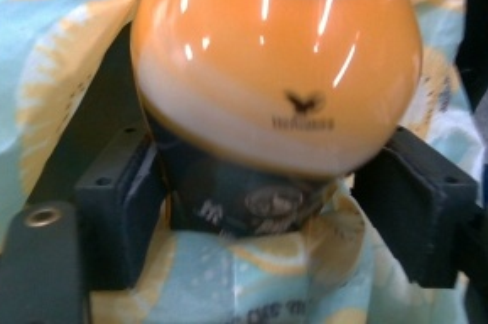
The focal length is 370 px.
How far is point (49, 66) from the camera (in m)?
0.09
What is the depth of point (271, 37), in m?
0.06
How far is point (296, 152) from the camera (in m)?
0.07
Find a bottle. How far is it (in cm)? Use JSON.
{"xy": [276, 43], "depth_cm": 6.1}
